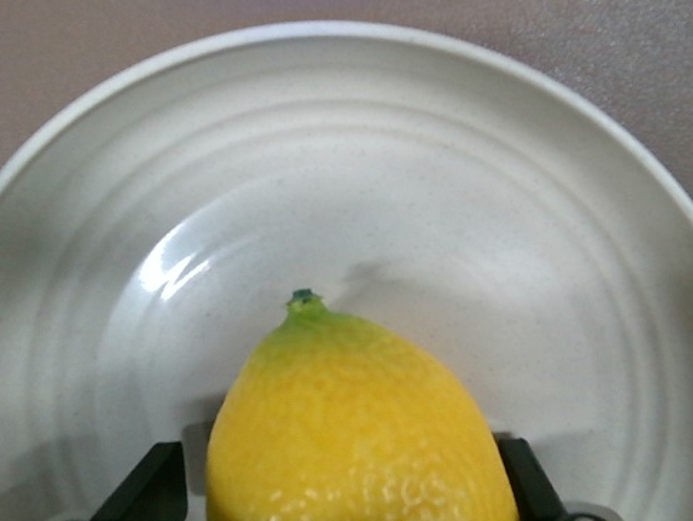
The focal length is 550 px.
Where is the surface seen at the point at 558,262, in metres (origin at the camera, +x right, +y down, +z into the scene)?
(0.055, 0.001, 0.139)

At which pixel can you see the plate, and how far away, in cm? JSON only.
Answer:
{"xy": [347, 190], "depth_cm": 14.1}

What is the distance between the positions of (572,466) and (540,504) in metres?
0.036

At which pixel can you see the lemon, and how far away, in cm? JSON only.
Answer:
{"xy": [363, 460], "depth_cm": 10.1}

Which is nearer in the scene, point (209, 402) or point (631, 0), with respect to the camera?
point (631, 0)

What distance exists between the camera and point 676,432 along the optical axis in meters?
0.139

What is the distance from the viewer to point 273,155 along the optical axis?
139 millimetres

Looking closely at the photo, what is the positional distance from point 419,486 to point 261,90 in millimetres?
93

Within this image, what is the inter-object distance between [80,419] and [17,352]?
2.4 cm

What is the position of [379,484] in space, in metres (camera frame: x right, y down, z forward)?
(0.006, 0.040, 0.099)

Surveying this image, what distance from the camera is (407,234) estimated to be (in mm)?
140

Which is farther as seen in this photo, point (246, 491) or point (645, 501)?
point (645, 501)

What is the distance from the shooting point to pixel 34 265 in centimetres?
13.6

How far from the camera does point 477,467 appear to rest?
0.109 m

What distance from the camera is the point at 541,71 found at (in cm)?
13.2

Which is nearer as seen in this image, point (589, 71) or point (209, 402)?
point (589, 71)

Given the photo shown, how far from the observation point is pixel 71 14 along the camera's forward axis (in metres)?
0.140

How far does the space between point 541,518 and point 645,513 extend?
51 millimetres

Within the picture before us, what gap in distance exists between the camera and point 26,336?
14.0 centimetres
